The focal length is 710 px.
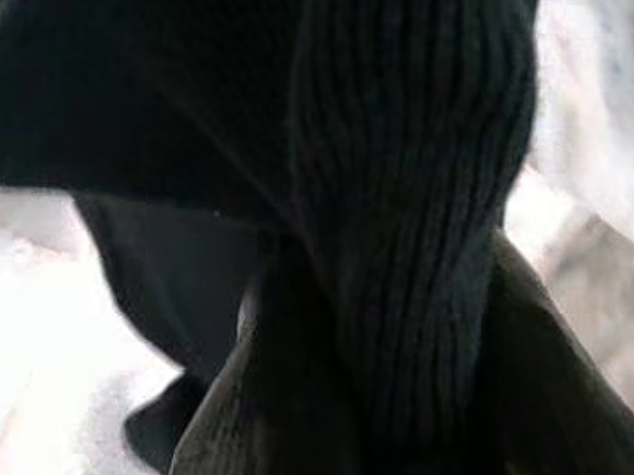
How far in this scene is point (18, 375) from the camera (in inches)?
26.39

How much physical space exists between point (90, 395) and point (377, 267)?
2.315ft

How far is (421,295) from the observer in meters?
0.06

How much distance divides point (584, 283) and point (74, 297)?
2.182 feet

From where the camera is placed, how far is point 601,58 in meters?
0.94

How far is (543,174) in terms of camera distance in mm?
926

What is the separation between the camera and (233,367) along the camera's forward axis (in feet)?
0.20

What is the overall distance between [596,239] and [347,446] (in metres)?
0.99

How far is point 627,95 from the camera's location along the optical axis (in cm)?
96.6

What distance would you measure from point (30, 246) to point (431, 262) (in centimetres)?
67.3

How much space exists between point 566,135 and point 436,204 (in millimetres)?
939

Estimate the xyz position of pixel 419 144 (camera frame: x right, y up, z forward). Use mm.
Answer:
(8, 7, 56)

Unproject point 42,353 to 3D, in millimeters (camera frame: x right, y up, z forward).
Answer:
(-274, -116, 678)

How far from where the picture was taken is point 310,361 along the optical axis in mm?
60

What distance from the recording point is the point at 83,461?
70.5 cm

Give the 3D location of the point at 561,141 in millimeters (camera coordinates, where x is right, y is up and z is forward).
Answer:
(311, 122, 930)

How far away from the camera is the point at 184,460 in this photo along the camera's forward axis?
57 mm

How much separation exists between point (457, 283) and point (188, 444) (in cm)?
2.6
